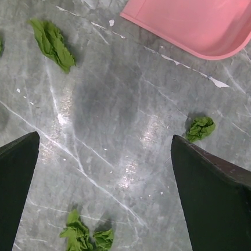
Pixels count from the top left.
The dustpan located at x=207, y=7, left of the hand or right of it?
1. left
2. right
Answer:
2. right
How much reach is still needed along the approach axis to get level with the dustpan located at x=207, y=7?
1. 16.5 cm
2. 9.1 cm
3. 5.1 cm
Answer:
1. 16.5 cm
